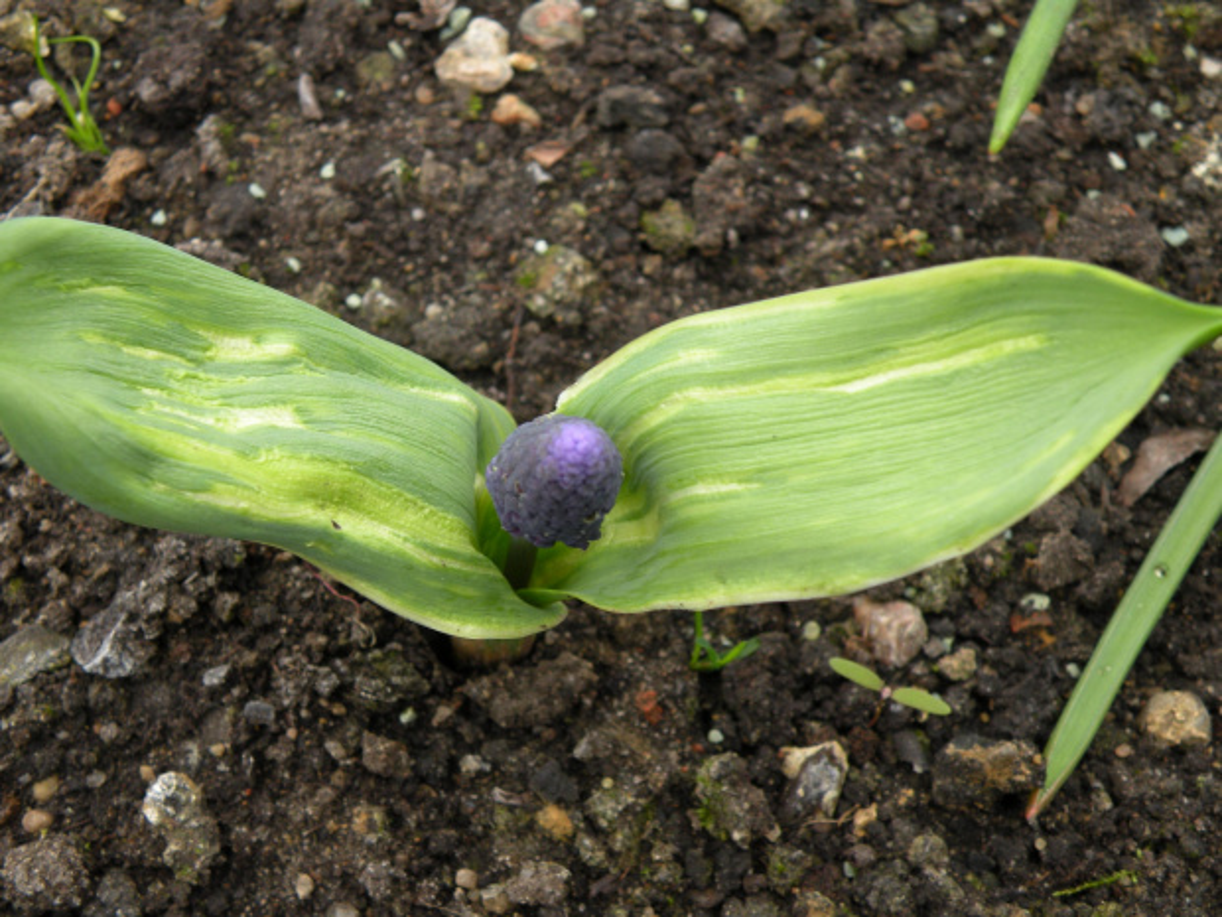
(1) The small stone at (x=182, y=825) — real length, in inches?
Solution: That's around 0.7in.
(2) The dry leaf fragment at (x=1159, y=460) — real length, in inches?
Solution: That's around 0.9in.
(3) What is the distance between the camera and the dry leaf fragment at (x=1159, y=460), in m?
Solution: It's about 0.321m away.
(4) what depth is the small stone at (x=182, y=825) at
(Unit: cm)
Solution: 27.5cm.
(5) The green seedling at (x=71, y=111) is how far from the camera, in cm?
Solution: Roughly 33.8cm from the viewpoint.
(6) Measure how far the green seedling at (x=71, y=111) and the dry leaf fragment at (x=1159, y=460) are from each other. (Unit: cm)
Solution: Estimated: 23.0cm.
